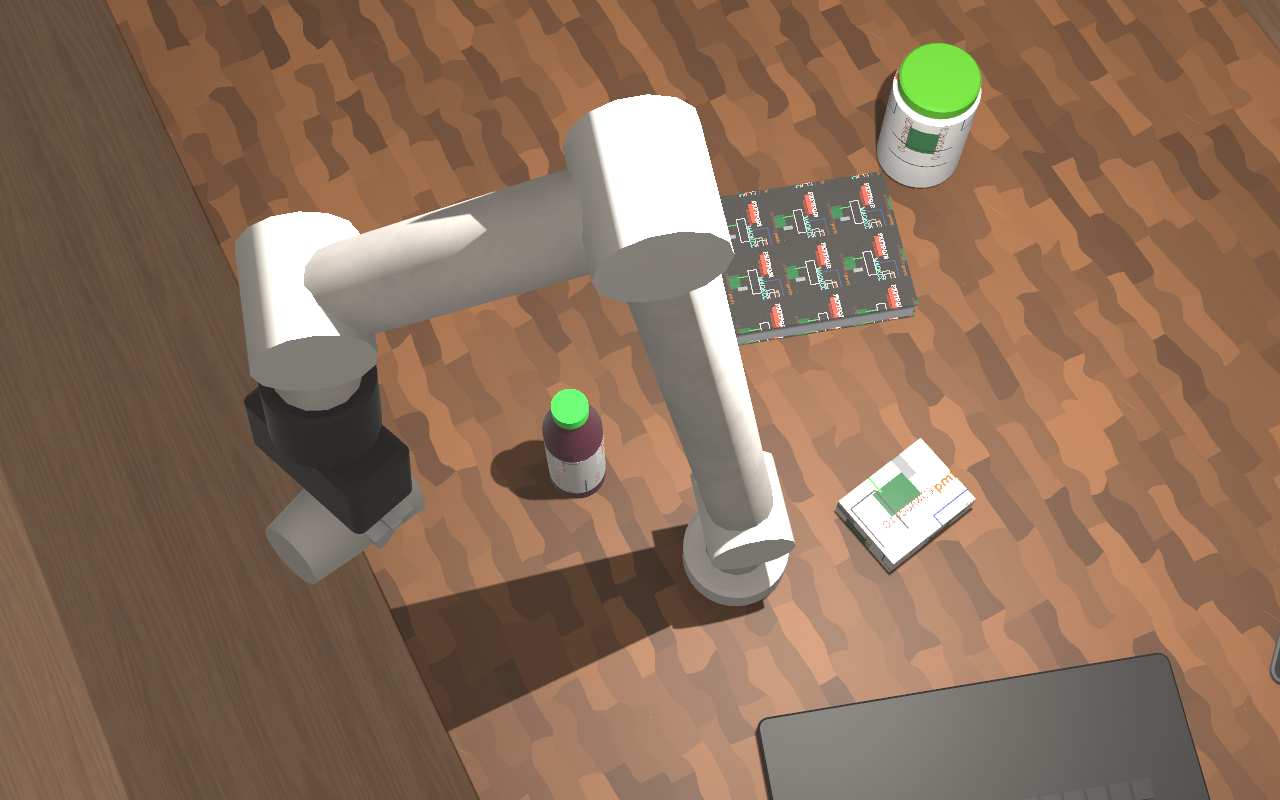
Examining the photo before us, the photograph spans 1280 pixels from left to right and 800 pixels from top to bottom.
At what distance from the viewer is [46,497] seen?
2384 mm

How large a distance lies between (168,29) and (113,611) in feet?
3.43

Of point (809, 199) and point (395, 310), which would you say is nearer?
point (395, 310)

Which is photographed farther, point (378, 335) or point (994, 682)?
point (378, 335)

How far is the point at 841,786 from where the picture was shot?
4.224ft

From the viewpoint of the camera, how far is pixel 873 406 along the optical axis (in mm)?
1426

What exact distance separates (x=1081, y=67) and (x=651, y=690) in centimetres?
75.4

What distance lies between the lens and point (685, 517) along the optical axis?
1.39 metres

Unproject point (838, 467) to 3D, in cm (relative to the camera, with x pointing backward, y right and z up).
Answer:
(-140.5, 17.7, -6.0)

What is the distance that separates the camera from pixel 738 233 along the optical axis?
1.46 metres

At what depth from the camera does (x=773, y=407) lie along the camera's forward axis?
4.680ft

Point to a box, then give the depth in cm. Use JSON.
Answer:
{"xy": [905, 504], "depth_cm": 136.2}

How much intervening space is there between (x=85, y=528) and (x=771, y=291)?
135.9 centimetres

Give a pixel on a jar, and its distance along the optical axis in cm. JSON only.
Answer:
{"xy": [929, 114], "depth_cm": 139.5}

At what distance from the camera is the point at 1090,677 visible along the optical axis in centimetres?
132.0

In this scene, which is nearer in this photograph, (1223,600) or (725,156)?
(1223,600)

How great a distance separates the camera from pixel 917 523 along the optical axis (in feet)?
4.45

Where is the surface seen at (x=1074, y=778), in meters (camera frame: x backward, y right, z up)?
(-1.289, 0.356, -0.310)

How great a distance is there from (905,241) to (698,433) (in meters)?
0.56
